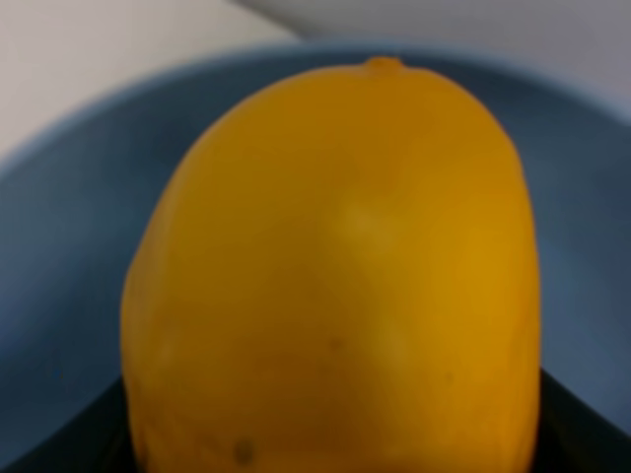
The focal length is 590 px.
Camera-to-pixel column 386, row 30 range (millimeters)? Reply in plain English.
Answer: Somewhere near 210 millimeters.
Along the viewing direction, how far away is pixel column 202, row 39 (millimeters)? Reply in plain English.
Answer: About 260 millimeters from the camera.
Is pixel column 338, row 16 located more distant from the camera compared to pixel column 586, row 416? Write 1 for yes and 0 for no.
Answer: 1
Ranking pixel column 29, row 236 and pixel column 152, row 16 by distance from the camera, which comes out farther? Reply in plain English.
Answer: It would be pixel column 152, row 16.
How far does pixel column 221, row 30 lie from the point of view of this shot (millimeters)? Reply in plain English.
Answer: Roughly 261 millimeters from the viewpoint.
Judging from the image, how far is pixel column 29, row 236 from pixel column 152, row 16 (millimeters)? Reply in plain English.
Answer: About 151 millimeters.
